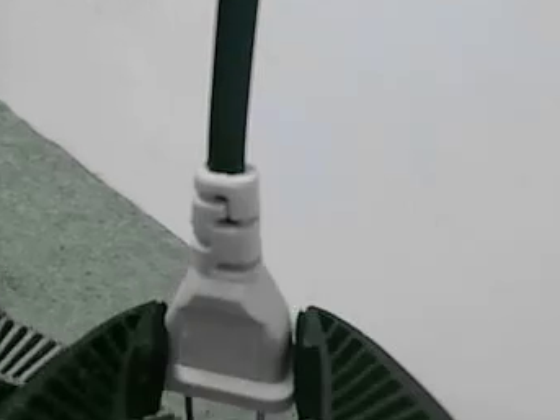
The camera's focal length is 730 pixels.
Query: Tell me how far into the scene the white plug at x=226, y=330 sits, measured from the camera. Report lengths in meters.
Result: 0.108
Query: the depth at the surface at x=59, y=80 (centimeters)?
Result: 76.0
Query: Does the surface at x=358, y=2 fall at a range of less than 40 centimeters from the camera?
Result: No.
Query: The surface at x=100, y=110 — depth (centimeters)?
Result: 73.3
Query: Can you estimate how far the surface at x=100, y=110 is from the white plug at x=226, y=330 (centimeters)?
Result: 65.9
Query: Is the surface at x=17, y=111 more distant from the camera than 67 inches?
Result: No.
